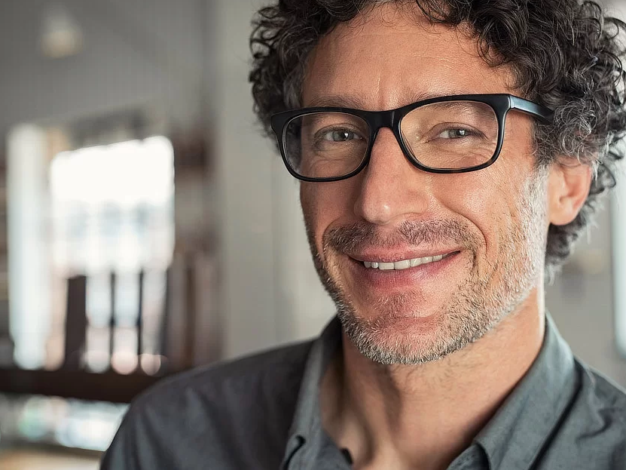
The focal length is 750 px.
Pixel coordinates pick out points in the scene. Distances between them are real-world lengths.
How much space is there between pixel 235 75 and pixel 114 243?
1.65 metres

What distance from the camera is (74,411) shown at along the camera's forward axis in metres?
4.72

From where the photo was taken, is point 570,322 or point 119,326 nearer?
point 570,322

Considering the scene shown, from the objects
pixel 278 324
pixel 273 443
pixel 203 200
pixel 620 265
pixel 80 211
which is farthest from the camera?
pixel 80 211

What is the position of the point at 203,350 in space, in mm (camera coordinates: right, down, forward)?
(-594, 624, 4074)

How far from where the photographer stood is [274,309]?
3.75m

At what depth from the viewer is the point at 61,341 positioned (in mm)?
5353

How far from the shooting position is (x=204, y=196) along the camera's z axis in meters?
4.39

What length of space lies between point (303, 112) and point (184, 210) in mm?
3398

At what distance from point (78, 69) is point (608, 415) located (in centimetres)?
466

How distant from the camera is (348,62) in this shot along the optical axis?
1161mm

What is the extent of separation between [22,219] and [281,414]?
4680mm

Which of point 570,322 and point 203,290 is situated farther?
point 203,290

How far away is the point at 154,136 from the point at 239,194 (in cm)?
108

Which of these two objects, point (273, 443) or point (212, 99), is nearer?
point (273, 443)

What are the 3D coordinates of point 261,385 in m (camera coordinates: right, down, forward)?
(-0.10, 0.28, 1.39)

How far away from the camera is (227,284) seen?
3958 mm

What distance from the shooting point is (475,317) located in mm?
1106

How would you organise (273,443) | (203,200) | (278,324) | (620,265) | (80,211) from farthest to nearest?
(80,211) → (203,200) → (278,324) → (620,265) → (273,443)

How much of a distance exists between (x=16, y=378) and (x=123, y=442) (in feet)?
8.60

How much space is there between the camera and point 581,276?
319 cm

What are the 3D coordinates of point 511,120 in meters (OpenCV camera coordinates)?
(0.31, -0.18, 1.14)

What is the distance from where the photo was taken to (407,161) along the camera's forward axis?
3.54 ft
